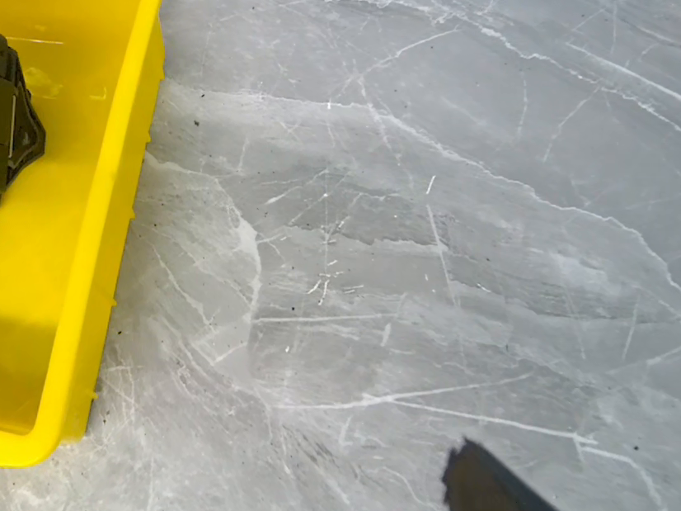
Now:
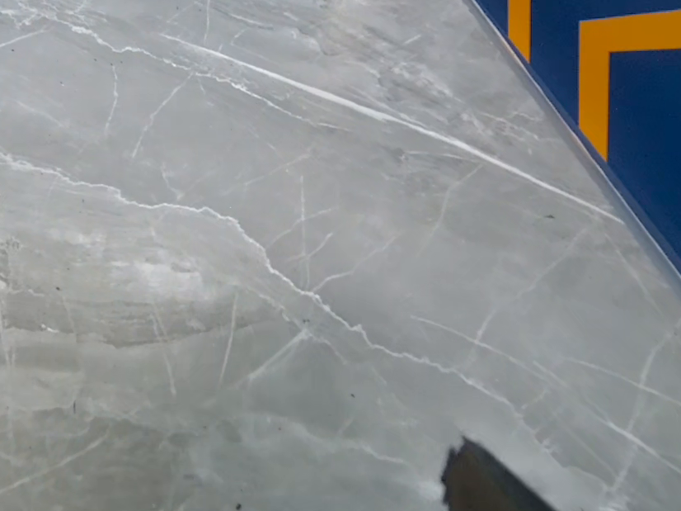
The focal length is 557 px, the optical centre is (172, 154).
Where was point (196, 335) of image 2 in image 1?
[601, 319]
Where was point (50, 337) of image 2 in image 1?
[485, 294]
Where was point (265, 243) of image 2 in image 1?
[666, 259]
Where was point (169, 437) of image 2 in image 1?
[579, 387]
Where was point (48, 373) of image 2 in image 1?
[485, 319]
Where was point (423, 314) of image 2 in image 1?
out of view
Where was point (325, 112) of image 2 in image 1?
out of view
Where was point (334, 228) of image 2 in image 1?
out of view
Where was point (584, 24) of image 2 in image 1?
out of view
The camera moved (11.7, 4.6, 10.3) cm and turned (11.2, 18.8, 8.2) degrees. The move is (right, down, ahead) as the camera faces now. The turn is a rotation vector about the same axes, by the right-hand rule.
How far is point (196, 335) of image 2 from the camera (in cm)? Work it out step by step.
Match in image 1: (601, 319)
Lens distortion: small, but non-square pixels can throw off triangulation
Estimated depth ≈ 20.4 cm
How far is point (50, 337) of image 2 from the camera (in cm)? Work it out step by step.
Match in image 1: (485, 294)
Lens distortion: small, but non-square pixels can throw off triangulation
Estimated depth ≈ 19.9 cm
